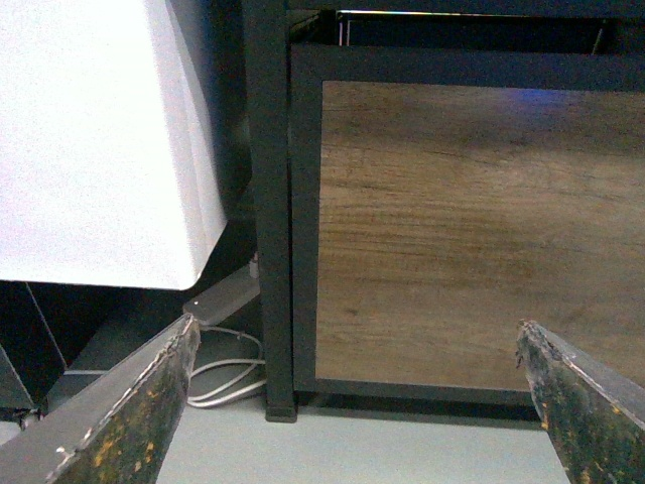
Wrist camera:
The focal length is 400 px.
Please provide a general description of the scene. The photo shows a piece of furniture with a dark frame and a brown wood-grain panel standing on a pale floor. A large white, box-like object is at the upper left, with a grey elongated object and a light-coloured cable below it. Two worn gripper fingers extend into view from the lower corners.
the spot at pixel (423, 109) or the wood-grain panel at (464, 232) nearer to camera spot at pixel (423, 109)
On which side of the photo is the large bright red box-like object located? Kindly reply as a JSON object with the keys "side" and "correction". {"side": "left", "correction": "The large box-like object is white, not bright red."}
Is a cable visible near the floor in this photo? Yes, a cable is visible.
